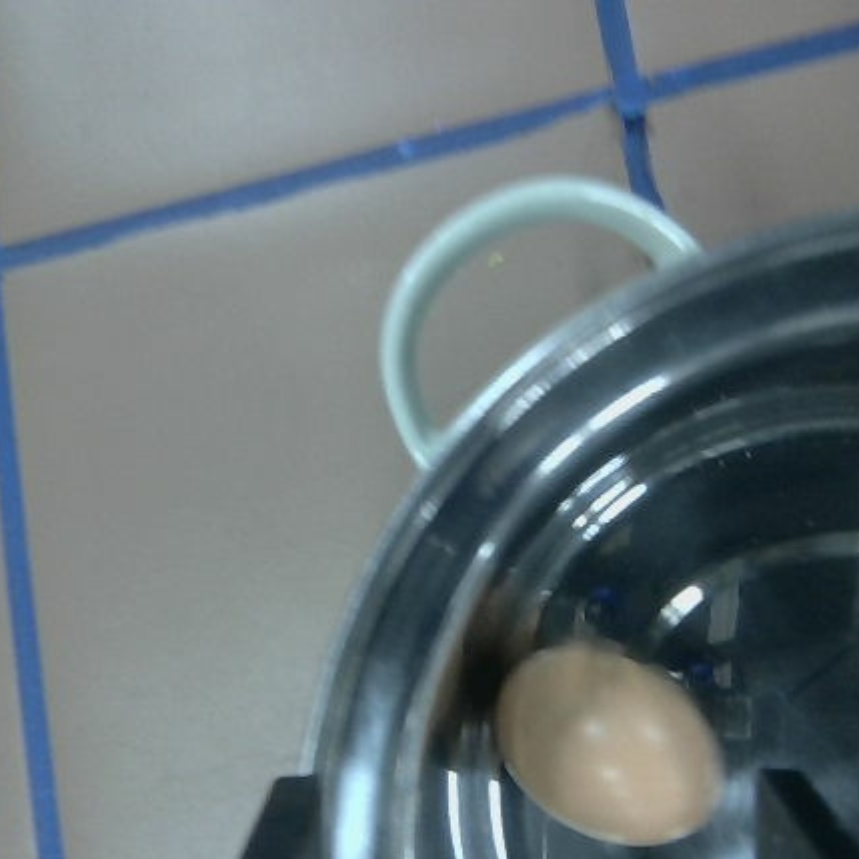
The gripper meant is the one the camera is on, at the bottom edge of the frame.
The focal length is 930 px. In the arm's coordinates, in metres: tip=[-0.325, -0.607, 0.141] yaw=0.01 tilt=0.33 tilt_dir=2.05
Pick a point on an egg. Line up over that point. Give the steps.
Egg: pixel (605, 741)
Where the gripper would land: (557, 771)
Offset right in the image ≈ 0.012 m
Offset up in the image ≈ 0.007 m
Image right, in the arm's axes = (cos(yaw), sin(yaw)) = (cos(0.01), sin(0.01)) = (1.000, 0.010)
Image up, in the arm's axes = (-sin(yaw), cos(yaw)) = (-0.010, 1.000)
Move = offset right * image right + offset up * image up = 0.012 * (1.000, 0.010) + 0.007 * (-0.010, 1.000) = (0.012, 0.007) m
Goal = tip + move = (-0.325, -0.607) + (0.012, 0.007) = (-0.313, -0.600) m
Distance to move = sqrt(0.012^2 + 0.007^2) = 0.014 m
Lined up to begin with (within 0.02 m)? 0.014 < 0.02, so yes
